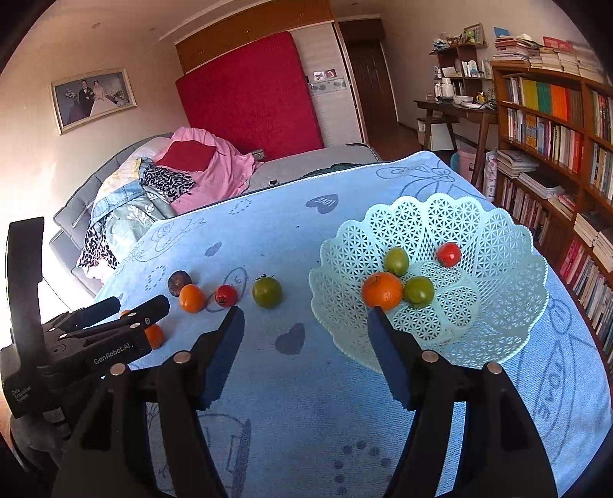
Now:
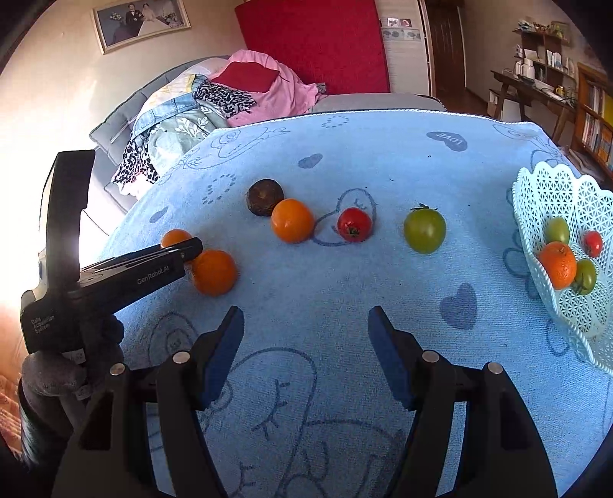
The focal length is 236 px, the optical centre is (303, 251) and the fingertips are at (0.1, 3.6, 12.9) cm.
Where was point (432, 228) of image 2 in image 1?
[267, 291]
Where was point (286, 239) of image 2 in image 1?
[189, 311]
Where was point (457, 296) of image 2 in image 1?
[289, 333]
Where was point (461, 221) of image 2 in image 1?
[308, 277]
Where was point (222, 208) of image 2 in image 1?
[156, 293]
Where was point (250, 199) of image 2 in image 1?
[169, 287]
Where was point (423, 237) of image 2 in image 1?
[263, 298]
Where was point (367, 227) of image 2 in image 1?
[235, 296]
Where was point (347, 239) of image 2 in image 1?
[223, 306]
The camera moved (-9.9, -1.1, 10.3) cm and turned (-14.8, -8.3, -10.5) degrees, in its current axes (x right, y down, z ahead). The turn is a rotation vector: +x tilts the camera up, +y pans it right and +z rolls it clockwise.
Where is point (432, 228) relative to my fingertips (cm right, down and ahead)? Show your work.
Same point in image 1: (267, 291)
Lens distortion: too large to triangulate
Depth by eye ≈ 15.3 cm
Right of the camera ≈ 9.4 cm
Down from the camera ≈ -1.7 cm
From the fingertips = (right, down, depth) - fingertips = (9.4, -1.7, 15.3) - (0.1, 3.6, 12.9) = (9.3, -5.3, 2.4) cm
Would the fingertips close on that exact spot? no
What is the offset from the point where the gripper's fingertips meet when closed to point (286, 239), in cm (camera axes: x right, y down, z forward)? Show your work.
Same point in image 1: (189, 311)
Lens distortion: too large to triangulate
Depth by eye ≈ 20.2 cm
Right of the camera = (x - centre x) * depth / focal length = (286 - 303) * 20.2 / 236 = -1.5 cm
Down from the camera = (y - centre y) * depth / focal length = (239 - 251) * 20.2 / 236 = -1.0 cm
From the fingertips = (right, down, depth) - fingertips = (-1.5, -1.0, 20.2) - (0.1, 3.6, 12.9) = (-1.6, -4.6, 7.3) cm
Would the fingertips close on that exact spot? no
